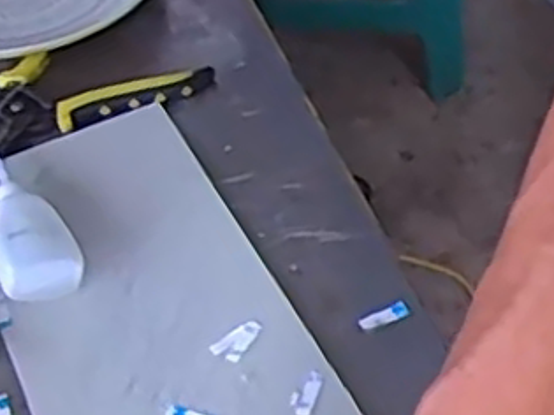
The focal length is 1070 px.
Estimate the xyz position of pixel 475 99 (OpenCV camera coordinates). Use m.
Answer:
(0.322, -0.175, 1.739)

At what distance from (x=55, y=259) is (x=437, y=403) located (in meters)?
0.282

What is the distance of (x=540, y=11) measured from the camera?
1.850 m

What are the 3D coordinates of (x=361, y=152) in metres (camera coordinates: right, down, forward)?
(0.141, -0.093, 1.791)

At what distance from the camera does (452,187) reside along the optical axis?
5.213ft

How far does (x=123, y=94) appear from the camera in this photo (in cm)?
67.0

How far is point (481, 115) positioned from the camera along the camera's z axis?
1.714 metres

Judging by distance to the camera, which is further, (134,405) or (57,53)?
(57,53)

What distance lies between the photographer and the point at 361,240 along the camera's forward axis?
584 mm

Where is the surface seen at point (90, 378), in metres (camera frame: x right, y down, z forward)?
(-0.093, 0.085, 0.537)

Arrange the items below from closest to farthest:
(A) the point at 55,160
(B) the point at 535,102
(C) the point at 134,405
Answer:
(C) the point at 134,405
(A) the point at 55,160
(B) the point at 535,102

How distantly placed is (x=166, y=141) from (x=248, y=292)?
0.432 ft

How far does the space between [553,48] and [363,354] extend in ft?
4.650

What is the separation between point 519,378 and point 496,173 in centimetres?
131.3

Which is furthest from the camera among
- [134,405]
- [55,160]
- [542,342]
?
[55,160]

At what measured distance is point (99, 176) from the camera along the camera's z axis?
63.0 cm

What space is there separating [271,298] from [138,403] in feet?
0.293

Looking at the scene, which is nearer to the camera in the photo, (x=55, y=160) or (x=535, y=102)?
(x=55, y=160)

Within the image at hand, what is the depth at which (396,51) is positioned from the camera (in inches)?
69.58

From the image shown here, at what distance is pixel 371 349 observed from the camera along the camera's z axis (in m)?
0.541

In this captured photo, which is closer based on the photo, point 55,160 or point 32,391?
point 32,391

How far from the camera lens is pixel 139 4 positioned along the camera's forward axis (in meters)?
0.743

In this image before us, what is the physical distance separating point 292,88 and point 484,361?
0.378m
